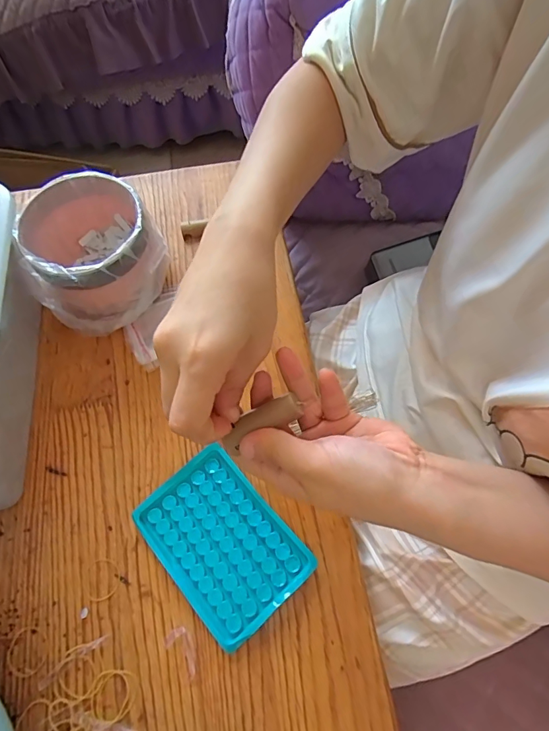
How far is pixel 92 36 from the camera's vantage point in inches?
32.48

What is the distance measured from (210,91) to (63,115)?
0.386 meters

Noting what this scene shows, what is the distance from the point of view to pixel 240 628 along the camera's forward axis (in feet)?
1.085

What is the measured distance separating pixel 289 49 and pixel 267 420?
36.3 centimetres

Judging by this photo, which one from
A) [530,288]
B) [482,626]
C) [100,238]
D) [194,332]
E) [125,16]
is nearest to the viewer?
[194,332]

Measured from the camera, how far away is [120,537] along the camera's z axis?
1.170 feet

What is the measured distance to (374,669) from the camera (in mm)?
328

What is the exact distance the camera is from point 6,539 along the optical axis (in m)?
0.353

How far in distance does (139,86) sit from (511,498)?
45.61 inches

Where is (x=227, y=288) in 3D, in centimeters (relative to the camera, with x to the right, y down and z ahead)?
(-2.5, -4.1, 22.4)

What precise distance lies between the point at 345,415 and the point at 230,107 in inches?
44.32

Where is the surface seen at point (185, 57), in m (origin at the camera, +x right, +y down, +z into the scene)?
(-0.196, -0.682, 0.917)

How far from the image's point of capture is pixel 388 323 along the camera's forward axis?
423 mm

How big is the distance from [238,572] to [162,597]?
0.063m

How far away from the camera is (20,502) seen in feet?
1.193

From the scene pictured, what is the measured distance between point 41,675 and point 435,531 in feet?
1.011

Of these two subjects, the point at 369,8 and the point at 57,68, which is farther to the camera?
the point at 57,68

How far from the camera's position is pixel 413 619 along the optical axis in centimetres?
35.6

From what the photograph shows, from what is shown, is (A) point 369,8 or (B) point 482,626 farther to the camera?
(B) point 482,626

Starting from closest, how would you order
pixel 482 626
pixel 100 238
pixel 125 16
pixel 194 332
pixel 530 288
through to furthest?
pixel 194 332
pixel 530 288
pixel 482 626
pixel 100 238
pixel 125 16

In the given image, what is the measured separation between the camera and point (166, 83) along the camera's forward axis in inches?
39.19

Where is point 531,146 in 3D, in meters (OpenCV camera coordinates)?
(0.134, -0.115, 0.225)

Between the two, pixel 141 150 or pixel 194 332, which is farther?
pixel 141 150
